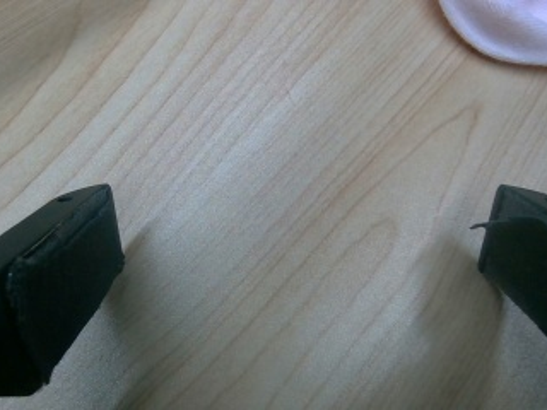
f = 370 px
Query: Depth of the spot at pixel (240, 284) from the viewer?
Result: 9.4 cm.
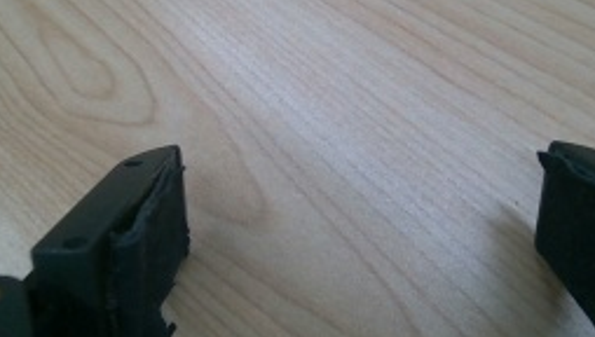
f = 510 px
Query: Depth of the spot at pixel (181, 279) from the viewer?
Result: 10.6 cm.
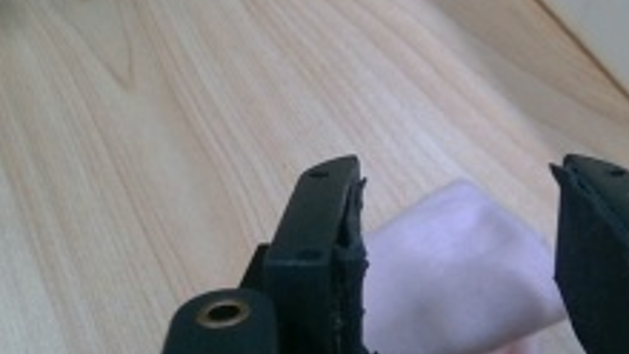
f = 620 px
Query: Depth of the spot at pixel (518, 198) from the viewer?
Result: 18.3 cm.
